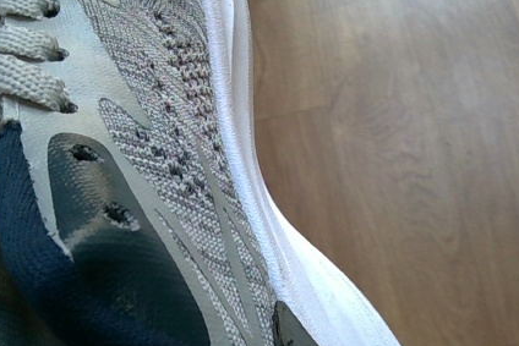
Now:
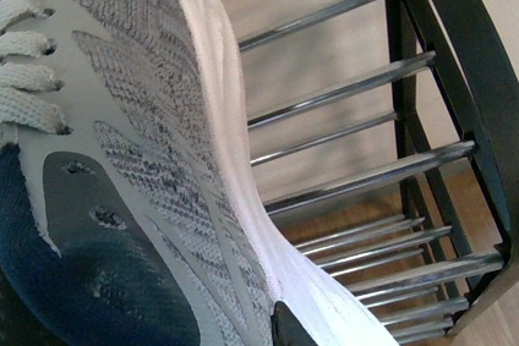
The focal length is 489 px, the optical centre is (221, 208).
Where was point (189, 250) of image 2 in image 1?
moved
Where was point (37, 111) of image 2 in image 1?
moved
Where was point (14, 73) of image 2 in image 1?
moved
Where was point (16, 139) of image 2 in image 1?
moved
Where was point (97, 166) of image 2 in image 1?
moved
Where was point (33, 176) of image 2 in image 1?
moved
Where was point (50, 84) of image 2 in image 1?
moved
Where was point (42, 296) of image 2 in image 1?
on the gripper
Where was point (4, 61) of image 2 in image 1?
moved
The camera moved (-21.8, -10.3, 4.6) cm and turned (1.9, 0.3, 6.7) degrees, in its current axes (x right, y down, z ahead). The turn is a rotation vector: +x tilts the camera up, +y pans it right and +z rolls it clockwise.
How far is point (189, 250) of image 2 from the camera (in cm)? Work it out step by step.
In image 1: it moved, so can't triangulate
Depth ≈ 8.2 cm
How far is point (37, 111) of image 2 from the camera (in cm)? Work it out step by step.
In image 1: it moved, so can't triangulate
Depth ≈ 8.1 cm
